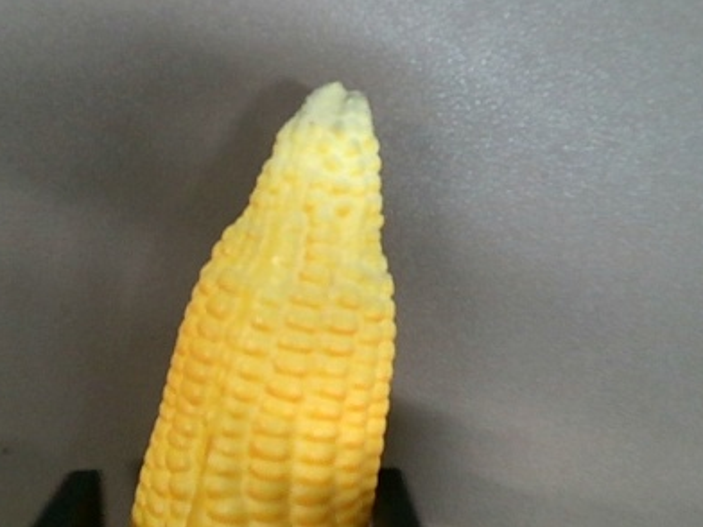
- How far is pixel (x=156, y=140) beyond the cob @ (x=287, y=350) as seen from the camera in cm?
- 2.7 centimetres.
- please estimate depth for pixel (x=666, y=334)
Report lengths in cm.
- 15.6 centimetres.
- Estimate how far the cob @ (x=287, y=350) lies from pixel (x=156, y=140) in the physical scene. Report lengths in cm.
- 5.7 centimetres.
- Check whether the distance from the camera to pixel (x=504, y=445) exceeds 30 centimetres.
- Nope.
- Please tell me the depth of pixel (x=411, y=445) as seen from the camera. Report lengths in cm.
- 15.9 centimetres.
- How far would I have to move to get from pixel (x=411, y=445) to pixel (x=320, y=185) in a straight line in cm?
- 7.1 centimetres.
